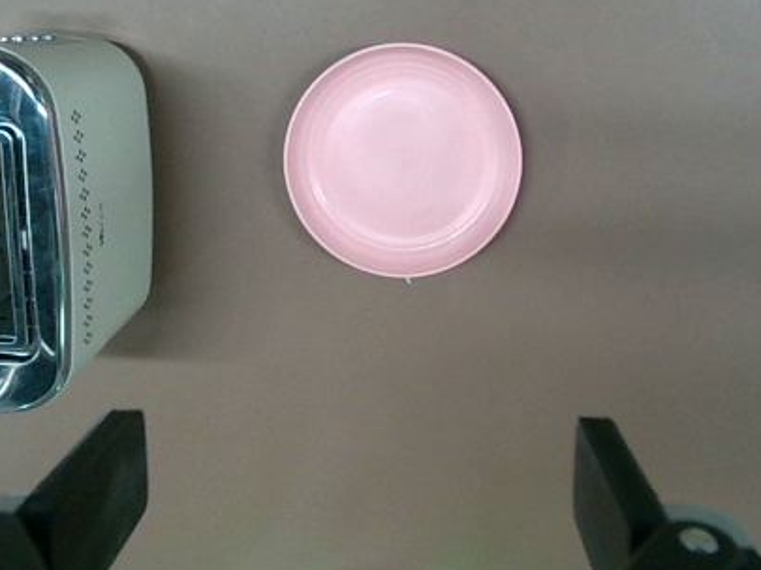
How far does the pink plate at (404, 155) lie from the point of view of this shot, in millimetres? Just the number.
626
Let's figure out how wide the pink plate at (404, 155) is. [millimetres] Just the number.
200
